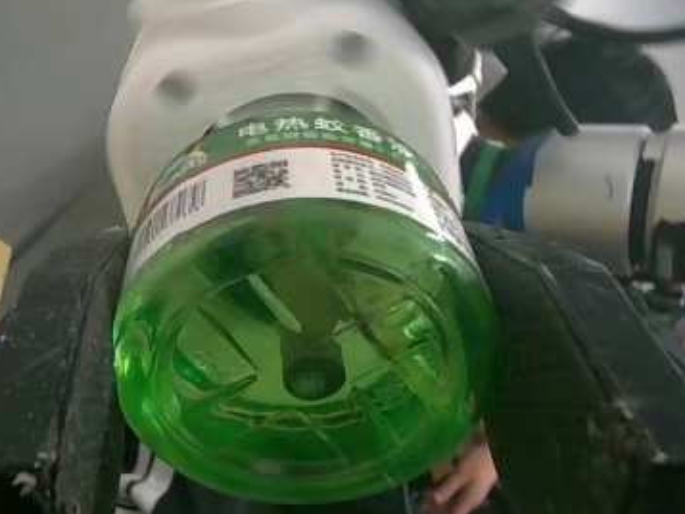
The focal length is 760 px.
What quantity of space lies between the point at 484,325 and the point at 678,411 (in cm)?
2.2

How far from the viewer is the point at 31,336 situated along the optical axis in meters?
0.07

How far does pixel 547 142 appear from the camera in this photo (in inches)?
12.50

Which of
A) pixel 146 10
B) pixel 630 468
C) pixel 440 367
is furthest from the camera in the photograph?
pixel 146 10

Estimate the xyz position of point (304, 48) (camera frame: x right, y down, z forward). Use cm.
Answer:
(-0.6, -3.4, 12.3)

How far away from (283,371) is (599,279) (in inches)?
1.34

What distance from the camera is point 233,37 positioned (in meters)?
0.12

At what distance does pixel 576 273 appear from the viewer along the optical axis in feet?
0.26

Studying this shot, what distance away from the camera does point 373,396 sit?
8.8 centimetres

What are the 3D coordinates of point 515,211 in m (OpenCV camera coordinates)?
(0.068, -0.019, 0.317)

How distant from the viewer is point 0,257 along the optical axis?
20.31 inches

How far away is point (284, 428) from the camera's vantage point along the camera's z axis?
90mm

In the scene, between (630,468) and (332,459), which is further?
(332,459)

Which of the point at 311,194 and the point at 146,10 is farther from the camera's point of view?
the point at 146,10

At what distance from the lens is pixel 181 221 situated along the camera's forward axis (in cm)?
7.8

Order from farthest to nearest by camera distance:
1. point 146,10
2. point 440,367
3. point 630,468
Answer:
point 146,10 > point 440,367 > point 630,468

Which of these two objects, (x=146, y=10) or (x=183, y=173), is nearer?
(x=183, y=173)

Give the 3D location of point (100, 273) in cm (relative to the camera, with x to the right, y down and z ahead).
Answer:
(-2.6, 0.2, 8.0)

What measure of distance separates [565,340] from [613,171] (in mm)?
247

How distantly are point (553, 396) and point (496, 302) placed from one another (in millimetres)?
15

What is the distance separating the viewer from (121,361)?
0.264ft

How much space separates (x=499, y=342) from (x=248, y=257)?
29mm
